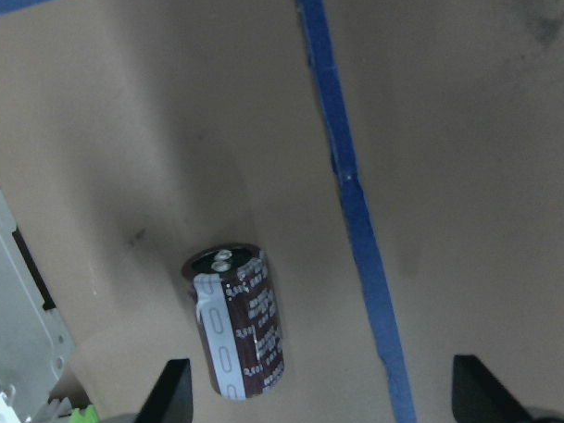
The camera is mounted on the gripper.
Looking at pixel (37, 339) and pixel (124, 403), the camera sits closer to pixel (37, 339).
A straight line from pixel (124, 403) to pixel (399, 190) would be 15.3 centimetres long.
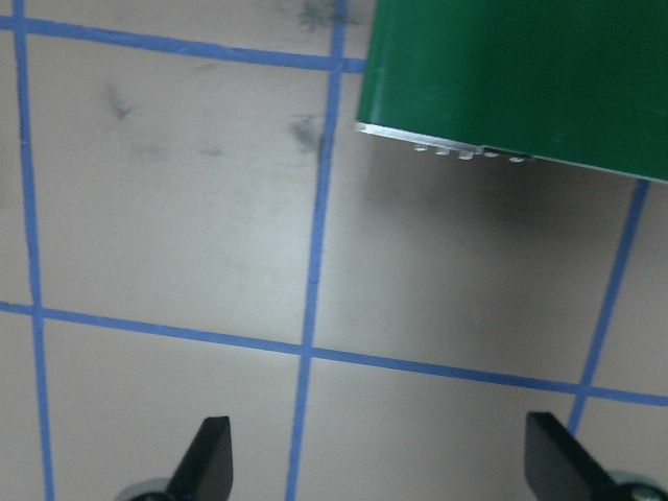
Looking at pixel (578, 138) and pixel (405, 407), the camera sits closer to pixel (578, 138).
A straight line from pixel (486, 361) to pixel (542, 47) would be 25.3 centimetres long.
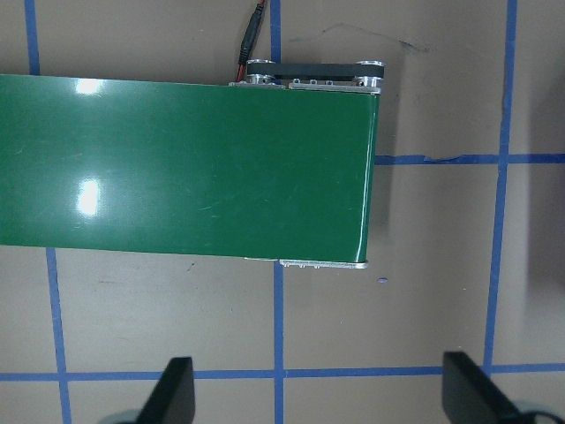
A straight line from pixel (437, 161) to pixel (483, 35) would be 13.1 centimetres long.
